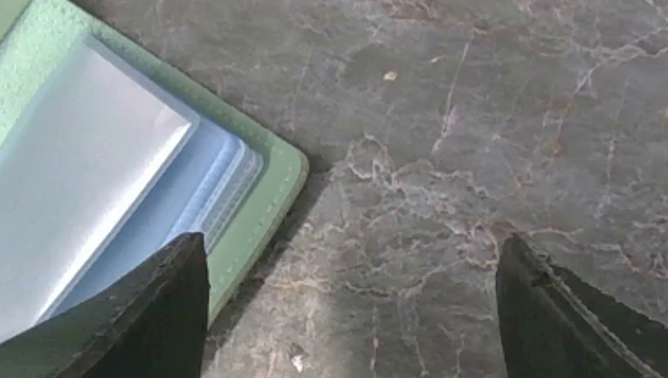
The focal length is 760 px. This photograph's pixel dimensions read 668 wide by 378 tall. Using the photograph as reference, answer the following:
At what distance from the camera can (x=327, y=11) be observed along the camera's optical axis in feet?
0.66

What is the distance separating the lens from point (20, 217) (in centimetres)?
19.6

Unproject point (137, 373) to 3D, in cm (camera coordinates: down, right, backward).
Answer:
(2.4, -2.6, -10.2)

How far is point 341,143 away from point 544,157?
0.05 m

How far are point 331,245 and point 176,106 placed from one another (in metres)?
0.05

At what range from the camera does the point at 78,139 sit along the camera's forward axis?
0.629 feet

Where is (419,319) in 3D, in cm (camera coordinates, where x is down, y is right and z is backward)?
(3.1, 2.1, -18.2)

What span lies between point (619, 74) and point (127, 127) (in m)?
0.12

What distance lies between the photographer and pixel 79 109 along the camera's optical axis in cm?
19.3

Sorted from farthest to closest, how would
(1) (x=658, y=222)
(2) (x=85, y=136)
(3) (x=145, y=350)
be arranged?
1. (2) (x=85, y=136)
2. (1) (x=658, y=222)
3. (3) (x=145, y=350)

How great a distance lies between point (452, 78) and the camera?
0.19m

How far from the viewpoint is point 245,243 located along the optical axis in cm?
19.5

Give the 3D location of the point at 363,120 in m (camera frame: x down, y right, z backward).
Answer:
(-0.018, 0.008, -0.194)

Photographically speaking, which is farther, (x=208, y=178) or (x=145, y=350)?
(x=208, y=178)

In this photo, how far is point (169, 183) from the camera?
18.5 cm

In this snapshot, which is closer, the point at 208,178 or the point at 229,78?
the point at 208,178

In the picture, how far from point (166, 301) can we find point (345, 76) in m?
0.10

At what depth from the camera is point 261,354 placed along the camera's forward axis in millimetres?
192

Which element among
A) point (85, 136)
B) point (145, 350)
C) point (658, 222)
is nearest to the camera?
point (145, 350)

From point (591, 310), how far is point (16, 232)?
14.9cm

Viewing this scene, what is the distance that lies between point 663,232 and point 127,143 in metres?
0.13

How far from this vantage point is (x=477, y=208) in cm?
18.3
